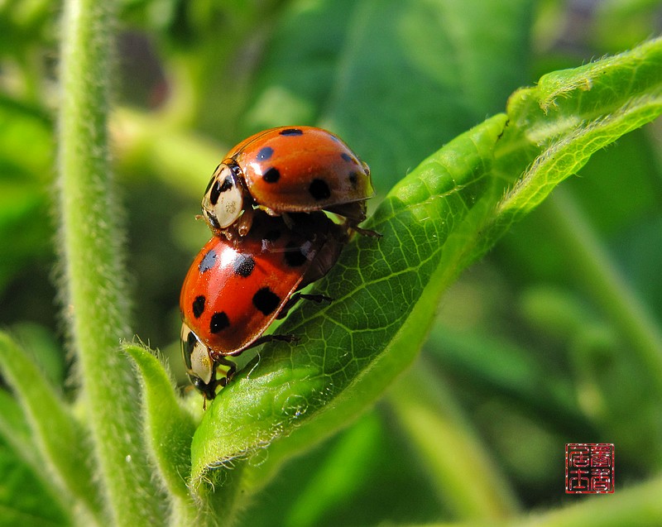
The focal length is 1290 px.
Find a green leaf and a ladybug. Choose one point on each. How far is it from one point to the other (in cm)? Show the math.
Green leaf: pixel (354, 308), depth ≈ 4.2 cm
Ladybug: pixel (251, 289), depth ≈ 4.6 cm
Gap across the image ≈ 0.4 cm
Depth gap = 4.6 − 4.2 = 0.4 cm
Distance = √(gap across the image² + depth gap²) = √(0.4² + 0.4²) = 0.6 cm
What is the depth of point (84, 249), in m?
0.05
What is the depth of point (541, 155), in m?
0.04
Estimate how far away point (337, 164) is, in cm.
4.7
